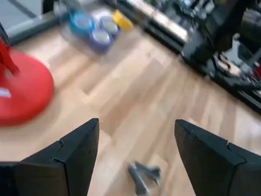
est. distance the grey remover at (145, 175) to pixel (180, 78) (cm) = 31.4
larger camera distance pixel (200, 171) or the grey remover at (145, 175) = grey remover at (145, 175)
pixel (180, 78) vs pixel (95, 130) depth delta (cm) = 43.1
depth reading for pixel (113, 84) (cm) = 41.3
